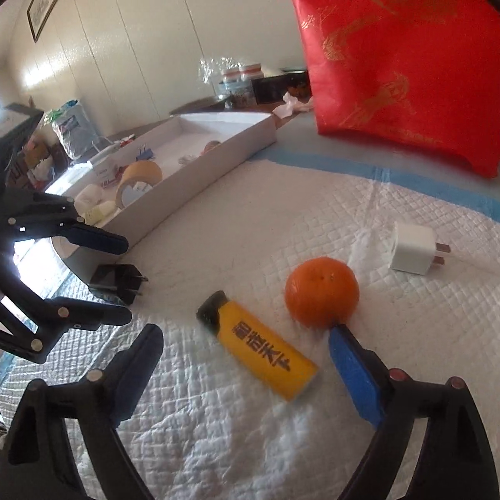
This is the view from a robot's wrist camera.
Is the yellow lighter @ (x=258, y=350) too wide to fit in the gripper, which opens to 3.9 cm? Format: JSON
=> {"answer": false}
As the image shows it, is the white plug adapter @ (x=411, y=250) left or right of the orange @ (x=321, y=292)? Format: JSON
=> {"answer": "right"}
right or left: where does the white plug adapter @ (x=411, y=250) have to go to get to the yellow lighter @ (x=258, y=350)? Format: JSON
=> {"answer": "left"}
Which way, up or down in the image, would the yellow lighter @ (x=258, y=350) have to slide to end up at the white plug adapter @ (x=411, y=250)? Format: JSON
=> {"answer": "up"}
